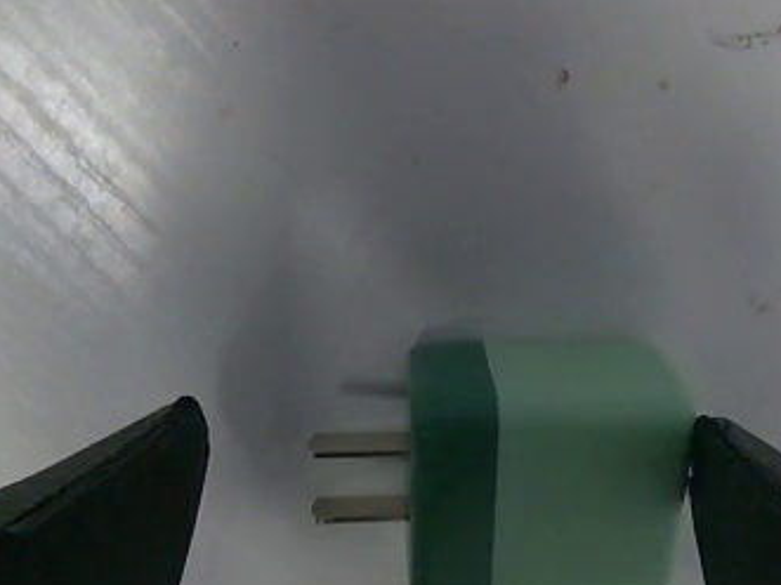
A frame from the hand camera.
Q1. Looking at the image, is the green plug situated on the gripper's left or right?
A1. Right

